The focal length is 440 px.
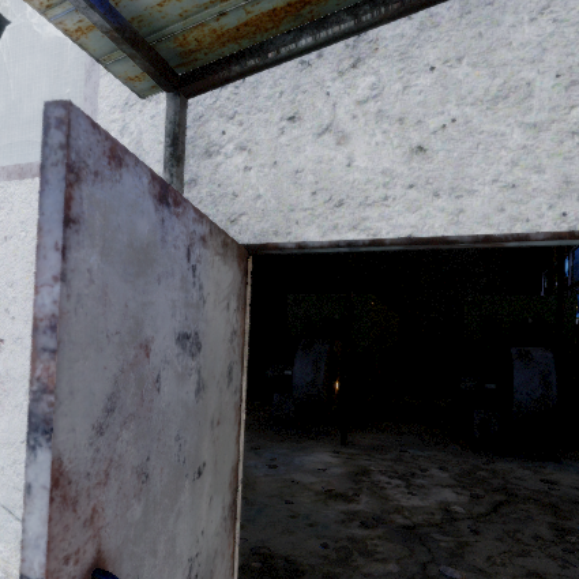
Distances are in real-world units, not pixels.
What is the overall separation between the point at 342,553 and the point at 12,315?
10.2 feet

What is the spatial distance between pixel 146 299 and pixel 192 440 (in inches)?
20.9

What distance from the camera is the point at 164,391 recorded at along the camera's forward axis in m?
1.14

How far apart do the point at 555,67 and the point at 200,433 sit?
5.78 ft

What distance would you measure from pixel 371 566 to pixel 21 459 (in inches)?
107

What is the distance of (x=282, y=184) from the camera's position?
1.93 m

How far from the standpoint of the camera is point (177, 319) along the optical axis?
1225 mm

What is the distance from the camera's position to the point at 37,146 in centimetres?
1251

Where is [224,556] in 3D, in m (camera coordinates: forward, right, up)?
(1.64, -0.26, -1.08)

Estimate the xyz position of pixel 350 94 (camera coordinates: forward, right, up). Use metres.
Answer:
(1.88, 0.25, 0.77)

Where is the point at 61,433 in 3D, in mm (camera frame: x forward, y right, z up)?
(745, -403, -258)

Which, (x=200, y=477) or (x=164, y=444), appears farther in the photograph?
(x=200, y=477)

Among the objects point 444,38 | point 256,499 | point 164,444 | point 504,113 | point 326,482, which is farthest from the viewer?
point 326,482

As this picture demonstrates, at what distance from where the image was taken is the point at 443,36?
1785 mm

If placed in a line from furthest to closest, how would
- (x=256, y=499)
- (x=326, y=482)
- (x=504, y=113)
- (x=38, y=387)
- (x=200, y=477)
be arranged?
(x=326, y=482), (x=256, y=499), (x=504, y=113), (x=200, y=477), (x=38, y=387)

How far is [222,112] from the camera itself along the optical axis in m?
2.08

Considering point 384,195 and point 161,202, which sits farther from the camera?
point 384,195

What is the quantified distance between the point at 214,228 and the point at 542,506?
17.9ft

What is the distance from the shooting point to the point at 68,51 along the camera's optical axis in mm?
8481

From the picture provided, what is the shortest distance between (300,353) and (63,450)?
26.8 ft

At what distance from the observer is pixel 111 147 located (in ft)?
3.02

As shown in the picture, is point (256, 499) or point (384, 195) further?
point (256, 499)

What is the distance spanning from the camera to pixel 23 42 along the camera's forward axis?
832cm
